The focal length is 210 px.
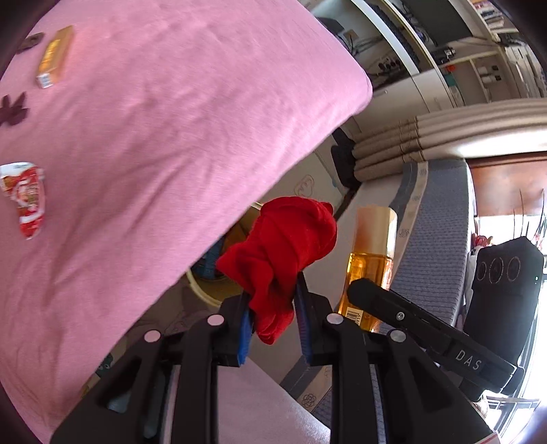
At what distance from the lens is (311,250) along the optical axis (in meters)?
0.110

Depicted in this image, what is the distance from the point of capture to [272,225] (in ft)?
0.343

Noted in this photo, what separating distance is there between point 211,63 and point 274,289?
319 millimetres

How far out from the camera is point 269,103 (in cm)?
27.6

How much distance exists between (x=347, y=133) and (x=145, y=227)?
1.291m

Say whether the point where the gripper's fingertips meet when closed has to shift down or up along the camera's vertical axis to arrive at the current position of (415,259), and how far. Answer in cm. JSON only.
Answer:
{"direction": "down", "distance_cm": 5.1}

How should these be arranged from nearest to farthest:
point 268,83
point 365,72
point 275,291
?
point 275,291 → point 268,83 → point 365,72

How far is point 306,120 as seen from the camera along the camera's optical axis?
0.320m

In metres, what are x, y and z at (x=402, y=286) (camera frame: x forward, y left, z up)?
(0.481, -0.344, -0.154)

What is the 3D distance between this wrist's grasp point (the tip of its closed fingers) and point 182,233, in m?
0.144

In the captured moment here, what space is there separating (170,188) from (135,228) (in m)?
0.058

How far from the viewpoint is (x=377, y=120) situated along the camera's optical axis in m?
1.004

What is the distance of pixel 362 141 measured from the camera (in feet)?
3.534

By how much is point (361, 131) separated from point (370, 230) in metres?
1.257

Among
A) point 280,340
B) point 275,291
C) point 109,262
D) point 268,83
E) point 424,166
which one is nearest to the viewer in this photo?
point 275,291

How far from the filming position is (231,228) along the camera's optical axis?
27.77 inches

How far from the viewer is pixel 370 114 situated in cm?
101.5

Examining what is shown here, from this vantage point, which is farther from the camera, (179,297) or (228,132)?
(179,297)

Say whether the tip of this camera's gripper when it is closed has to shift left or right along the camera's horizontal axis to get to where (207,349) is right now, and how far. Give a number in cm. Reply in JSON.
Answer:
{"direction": "left", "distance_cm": 2.2}

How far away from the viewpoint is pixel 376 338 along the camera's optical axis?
0.068 m

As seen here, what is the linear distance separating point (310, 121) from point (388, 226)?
0.869 ft

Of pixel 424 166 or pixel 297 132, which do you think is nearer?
pixel 297 132

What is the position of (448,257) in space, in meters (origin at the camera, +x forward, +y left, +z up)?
(0.433, -0.480, -0.077)

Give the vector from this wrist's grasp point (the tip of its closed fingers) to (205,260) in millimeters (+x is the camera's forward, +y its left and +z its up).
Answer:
(527, 227, -67)

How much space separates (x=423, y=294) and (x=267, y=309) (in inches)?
20.23

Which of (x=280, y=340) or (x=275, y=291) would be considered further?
(x=280, y=340)

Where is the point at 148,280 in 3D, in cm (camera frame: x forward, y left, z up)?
(20.2, 14.3, -5.8)
